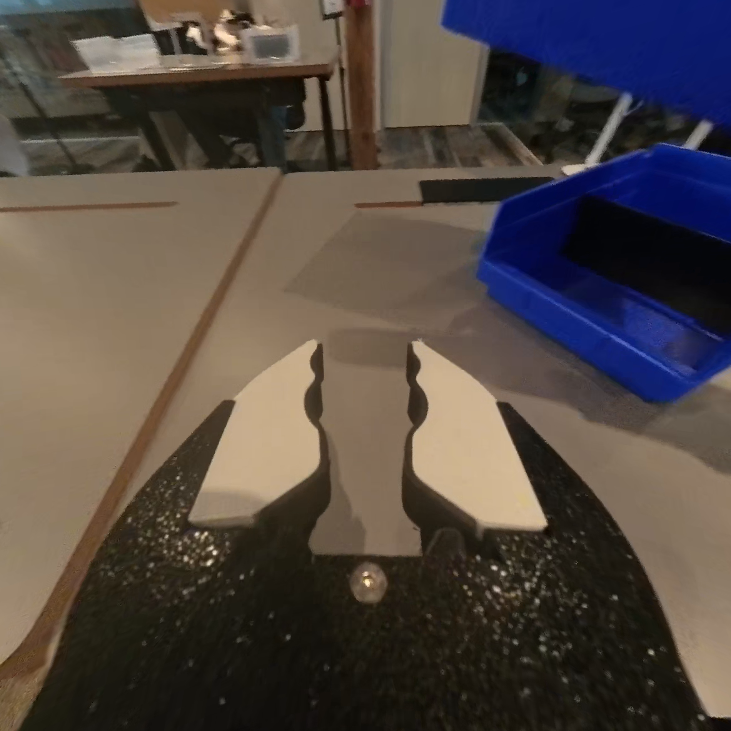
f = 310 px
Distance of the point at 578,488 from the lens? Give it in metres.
0.069 metres
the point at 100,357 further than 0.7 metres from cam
no
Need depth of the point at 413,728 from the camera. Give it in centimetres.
3.7 centimetres
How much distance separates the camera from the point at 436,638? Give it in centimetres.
4.4 centimetres
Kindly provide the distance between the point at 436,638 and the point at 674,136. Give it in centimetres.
396.6 centimetres
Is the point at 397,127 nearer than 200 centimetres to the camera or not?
no
